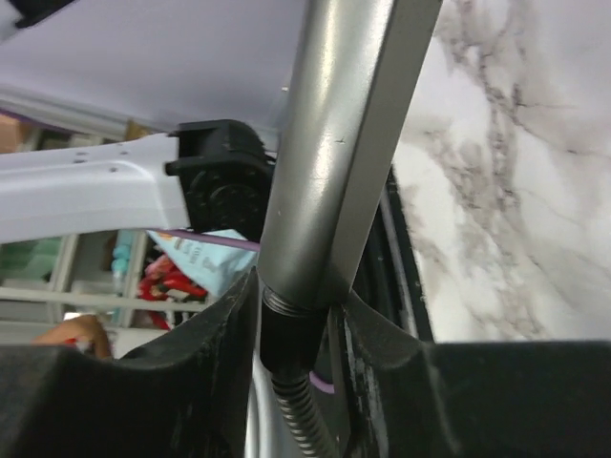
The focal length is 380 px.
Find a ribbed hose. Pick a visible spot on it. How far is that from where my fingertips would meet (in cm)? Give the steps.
Where the fingertips would meet: at (292, 280), depth ≈ 14.9 cm
Ribbed hose: at (302, 414), depth ≈ 12.9 cm
Forward = object depth - fingertip depth = 12.9 - 14.9 = -2.0 cm
Right of the fingertips ≈ 0.4 cm
Down from the fingertips ≈ 4.4 cm
Straight-line distance = sqrt(forward^2 + right^2 + down^2) = sqrt((-2.0)^2 + 0.4^2 + 4.4^2) = 4.8 cm
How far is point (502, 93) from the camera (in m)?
0.213
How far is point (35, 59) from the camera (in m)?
0.497
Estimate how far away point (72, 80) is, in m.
0.529
